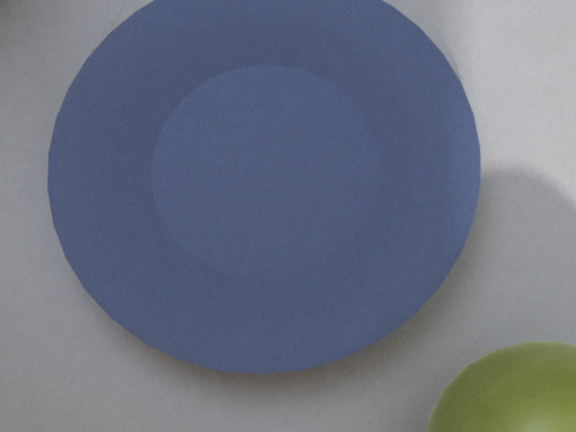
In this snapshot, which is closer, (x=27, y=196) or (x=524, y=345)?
(x=524, y=345)

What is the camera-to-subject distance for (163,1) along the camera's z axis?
25.0 centimetres

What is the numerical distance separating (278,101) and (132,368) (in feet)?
0.39

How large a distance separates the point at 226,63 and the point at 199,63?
11 millimetres

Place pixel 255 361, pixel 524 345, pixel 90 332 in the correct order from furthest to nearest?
pixel 90 332, pixel 255 361, pixel 524 345

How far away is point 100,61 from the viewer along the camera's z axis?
0.798 feet

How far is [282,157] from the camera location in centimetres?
24.5

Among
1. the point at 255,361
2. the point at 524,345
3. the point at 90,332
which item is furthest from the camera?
the point at 90,332

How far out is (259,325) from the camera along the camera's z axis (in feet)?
0.71

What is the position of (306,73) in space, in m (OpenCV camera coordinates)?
(0.008, -0.059, 0.255)

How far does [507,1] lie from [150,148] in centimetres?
16.6

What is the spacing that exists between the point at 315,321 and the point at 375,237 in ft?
0.13

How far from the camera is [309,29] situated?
0.25 metres

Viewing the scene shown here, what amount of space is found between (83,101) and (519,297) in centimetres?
18.3

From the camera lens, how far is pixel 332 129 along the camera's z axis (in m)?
0.25

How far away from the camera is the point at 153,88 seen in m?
0.25

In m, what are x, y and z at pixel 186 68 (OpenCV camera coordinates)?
(-0.042, -0.061, 0.253)

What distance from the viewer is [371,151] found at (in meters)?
0.24

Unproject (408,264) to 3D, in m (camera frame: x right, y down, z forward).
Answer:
(0.043, 0.017, 0.220)

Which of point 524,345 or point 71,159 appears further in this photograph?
point 71,159

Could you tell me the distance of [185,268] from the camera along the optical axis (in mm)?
229

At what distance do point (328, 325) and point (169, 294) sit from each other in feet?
0.19
